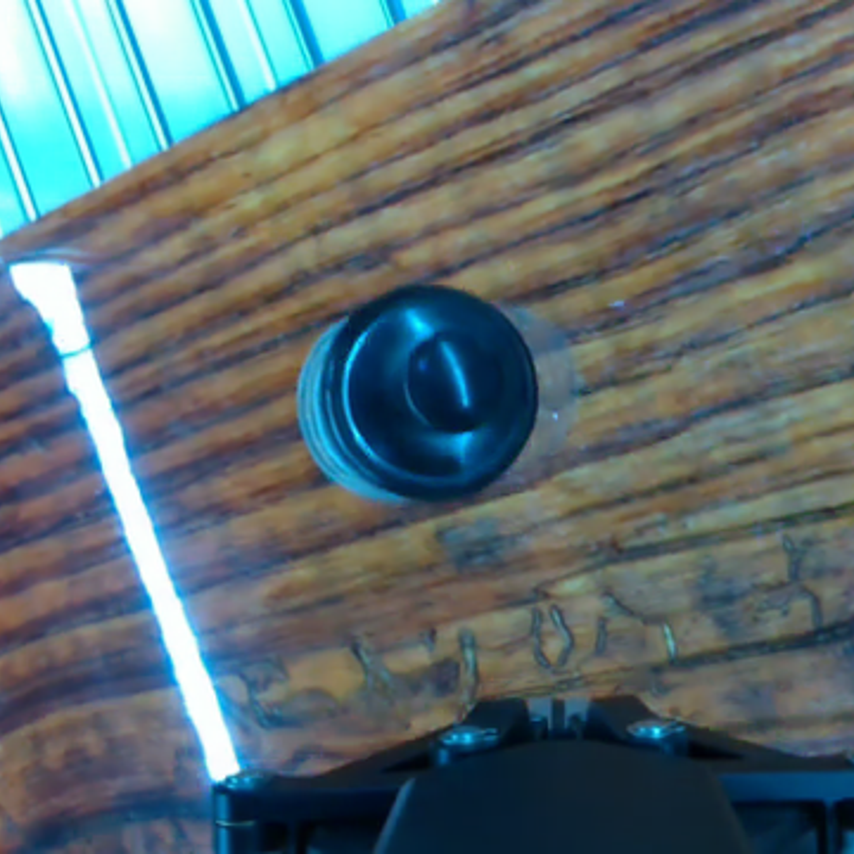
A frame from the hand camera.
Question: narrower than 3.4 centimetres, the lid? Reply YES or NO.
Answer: NO

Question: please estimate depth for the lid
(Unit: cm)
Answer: 28.1 centimetres

